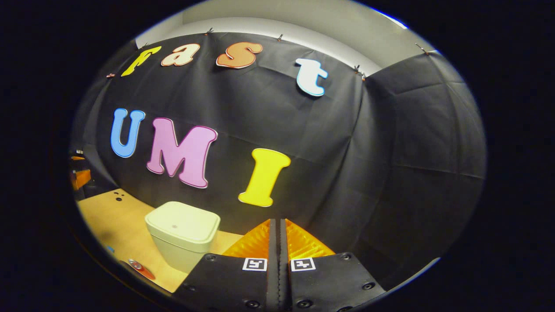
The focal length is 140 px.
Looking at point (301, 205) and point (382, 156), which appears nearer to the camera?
point (382, 156)

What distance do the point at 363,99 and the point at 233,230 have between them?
108.7 cm

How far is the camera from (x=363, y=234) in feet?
1.573

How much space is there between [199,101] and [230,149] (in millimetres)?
289

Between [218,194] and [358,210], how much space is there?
0.661 meters

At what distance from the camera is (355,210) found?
1.836 ft

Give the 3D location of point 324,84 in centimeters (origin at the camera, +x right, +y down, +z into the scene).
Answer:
(23.4, -41.3, 60.3)

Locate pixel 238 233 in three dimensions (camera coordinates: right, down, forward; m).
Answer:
(-0.213, 0.469, 0.632)

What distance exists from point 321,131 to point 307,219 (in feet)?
1.674

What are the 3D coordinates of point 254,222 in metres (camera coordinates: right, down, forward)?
(-0.116, 0.377, 0.626)

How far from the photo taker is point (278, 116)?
57.7 centimetres

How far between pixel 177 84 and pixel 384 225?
120.9cm

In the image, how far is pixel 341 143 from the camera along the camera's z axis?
63.9 cm

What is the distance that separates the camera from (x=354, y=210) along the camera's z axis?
0.563m

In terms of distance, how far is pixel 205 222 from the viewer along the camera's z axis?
13.83 inches

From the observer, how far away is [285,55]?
0.551m

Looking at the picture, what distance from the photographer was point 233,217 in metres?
0.605

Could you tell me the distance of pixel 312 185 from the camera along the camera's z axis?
2.098 feet

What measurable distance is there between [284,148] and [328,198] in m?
0.365
